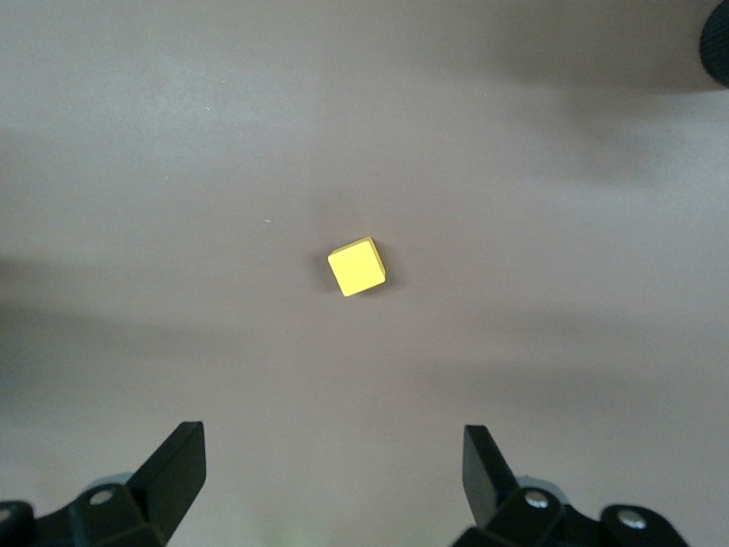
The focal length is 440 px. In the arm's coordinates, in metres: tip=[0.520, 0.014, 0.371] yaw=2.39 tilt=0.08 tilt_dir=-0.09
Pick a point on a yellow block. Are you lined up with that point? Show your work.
Yellow block: pixel (358, 268)
Spot straight below the gripper: (372, 281)
Offset right in the picture ≈ -0.015 m
Offset up in the picture ≈ 0.015 m
Picture right, in the arm's axes = (cos(yaw), sin(yaw)) = (cos(2.39), sin(2.39)) = (-0.731, 0.683)
Picture up, in the arm's axes = (-sin(yaw), cos(yaw)) = (-0.683, -0.731)
Move = offset right × picture right + offset up × picture up = -0.015 × (-0.731, 0.683) + 0.015 × (-0.683, -0.731) = (0.001, -0.021) m
New position = tip + move = (0.520, 0.014) + (0.001, -0.021) = (0.521, -0.007) m
Length of the move = √(0.001² + (-0.021)²) = 0.021 m
Lined up (within 0.02 m)? 0.021 ≥ 0.02, so no
